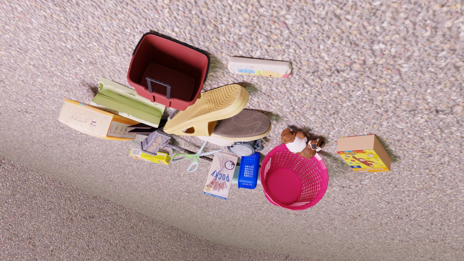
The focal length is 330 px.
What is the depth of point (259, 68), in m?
0.646
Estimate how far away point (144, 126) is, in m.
0.960
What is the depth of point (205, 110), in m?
0.763
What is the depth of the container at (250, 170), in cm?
105.9
